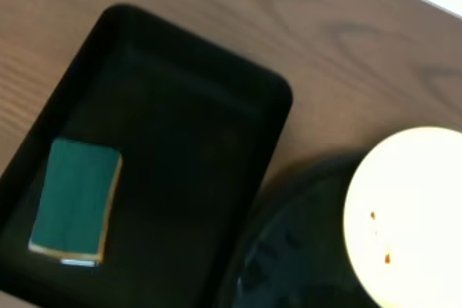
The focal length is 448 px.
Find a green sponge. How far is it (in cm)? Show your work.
Position in the image: (74, 201)
Opposite edges: (62, 263), (87, 143)
Span in pixels = sqrt((87 - 62)**2 + (263 - 143)**2) = 123 px
Actual span ~ 9.7 cm
Distance from the camera = focal length * actual span / span in pixels = 448 * 9.7 / 123 = 35.3 cm
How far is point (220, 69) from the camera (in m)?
0.412
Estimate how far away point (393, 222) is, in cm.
41.9
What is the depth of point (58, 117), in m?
0.376
